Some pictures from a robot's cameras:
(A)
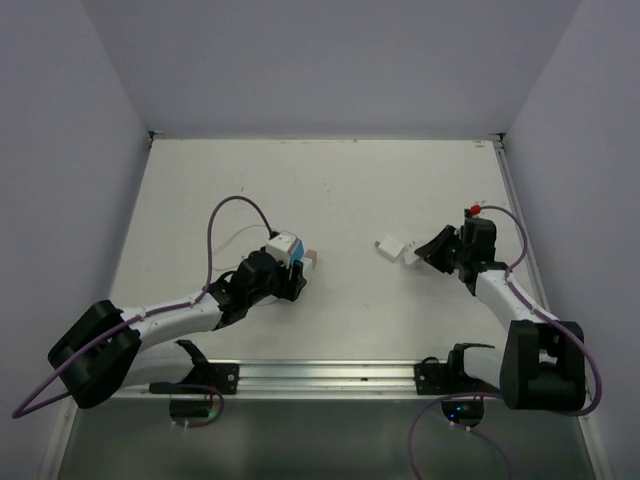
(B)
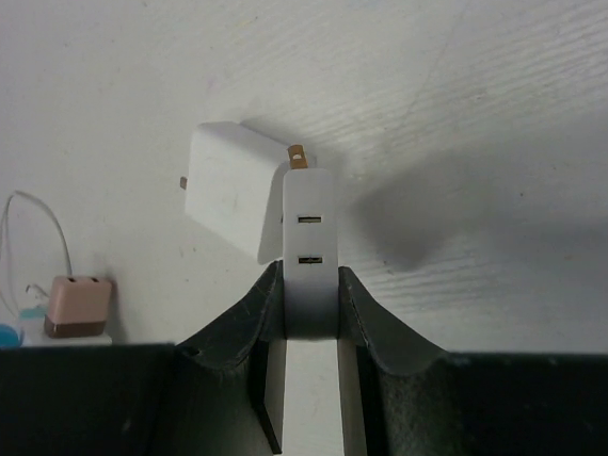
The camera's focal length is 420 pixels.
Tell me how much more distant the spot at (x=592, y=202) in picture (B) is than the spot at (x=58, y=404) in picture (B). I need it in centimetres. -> 10.6 cm.
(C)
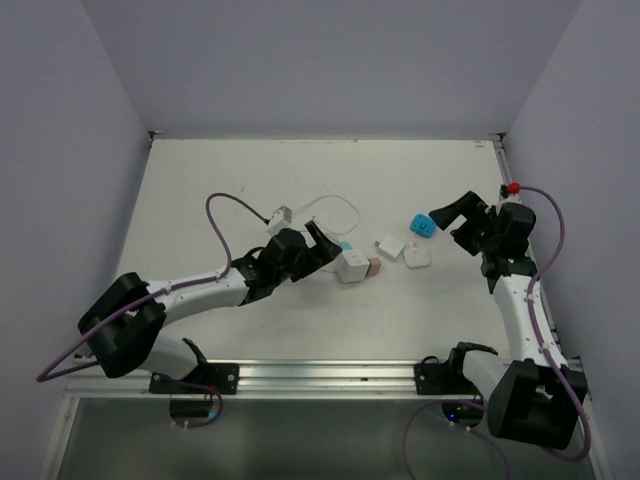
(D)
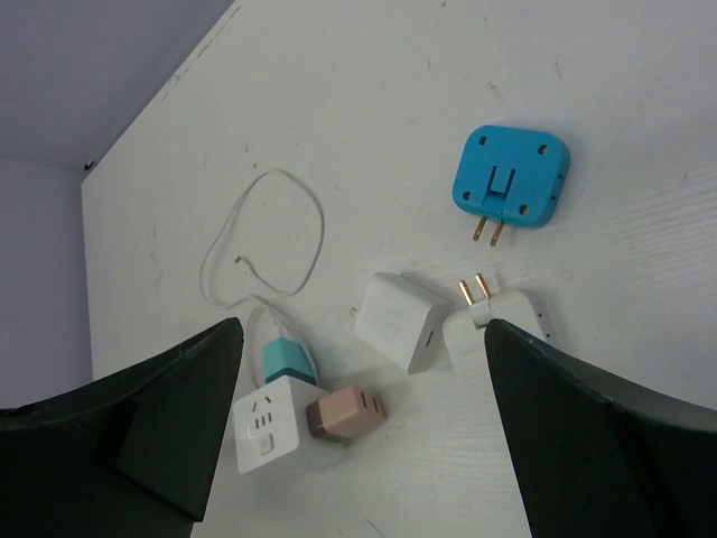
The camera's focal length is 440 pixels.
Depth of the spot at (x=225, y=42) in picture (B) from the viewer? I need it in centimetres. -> 22.0 cm.
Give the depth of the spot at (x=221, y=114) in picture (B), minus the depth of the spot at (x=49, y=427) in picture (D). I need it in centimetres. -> 17.4 cm.
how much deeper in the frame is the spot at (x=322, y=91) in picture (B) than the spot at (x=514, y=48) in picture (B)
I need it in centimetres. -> 5.1 cm.
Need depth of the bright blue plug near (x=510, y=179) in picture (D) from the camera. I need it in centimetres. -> 26.7 cm.
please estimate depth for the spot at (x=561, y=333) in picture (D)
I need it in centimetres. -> 25.9 cm.
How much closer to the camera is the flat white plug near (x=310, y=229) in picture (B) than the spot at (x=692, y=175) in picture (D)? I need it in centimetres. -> 9.0 cm.
